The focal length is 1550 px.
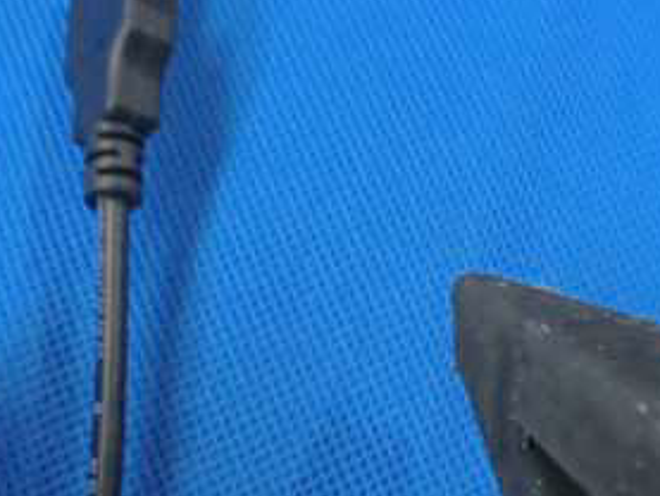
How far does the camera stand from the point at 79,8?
0.630ft

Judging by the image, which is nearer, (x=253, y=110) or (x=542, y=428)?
(x=542, y=428)

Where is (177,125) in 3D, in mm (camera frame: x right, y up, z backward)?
(-19, 15, -192)

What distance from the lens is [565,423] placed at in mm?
130

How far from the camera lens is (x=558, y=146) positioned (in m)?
0.201

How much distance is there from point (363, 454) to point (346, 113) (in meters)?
0.046

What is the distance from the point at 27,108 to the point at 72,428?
42 mm

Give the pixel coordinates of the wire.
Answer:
[122, 32]

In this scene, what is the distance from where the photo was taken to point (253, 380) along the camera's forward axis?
0.178m

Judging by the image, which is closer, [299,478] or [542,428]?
[542,428]

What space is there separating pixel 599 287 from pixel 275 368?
42mm

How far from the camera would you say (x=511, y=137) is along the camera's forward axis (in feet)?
0.657

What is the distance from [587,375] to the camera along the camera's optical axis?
4.84 inches

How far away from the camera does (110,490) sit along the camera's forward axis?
159 millimetres

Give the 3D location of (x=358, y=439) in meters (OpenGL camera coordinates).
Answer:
(0.003, -0.022, -0.177)

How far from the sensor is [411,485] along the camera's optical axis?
176 mm

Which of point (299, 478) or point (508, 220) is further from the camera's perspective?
point (508, 220)
